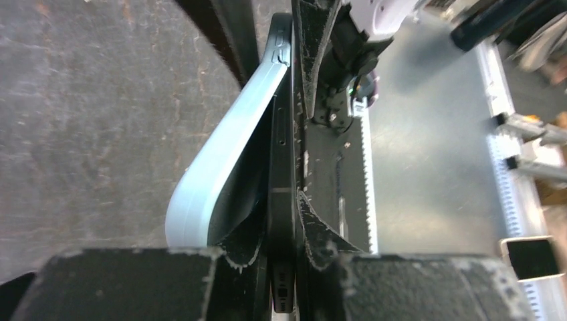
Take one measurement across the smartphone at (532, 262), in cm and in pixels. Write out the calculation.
Real size ≈ 8.1 cm
Edges: (529, 237), (535, 279)
Apparent size = √((535 - 529)² + (279 - 237)²) = 42 px
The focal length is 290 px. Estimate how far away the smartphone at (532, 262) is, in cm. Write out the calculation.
Depth = focal length · real size / apparent size = 290 · 8.1 / 42 = 55.9 cm
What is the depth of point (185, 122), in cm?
41.0
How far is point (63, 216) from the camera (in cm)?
32.2
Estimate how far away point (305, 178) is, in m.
0.453
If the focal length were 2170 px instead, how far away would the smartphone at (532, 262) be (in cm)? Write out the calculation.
Depth = focal length · real size / apparent size = 2170 · 8.1 / 42 = 418.5 cm
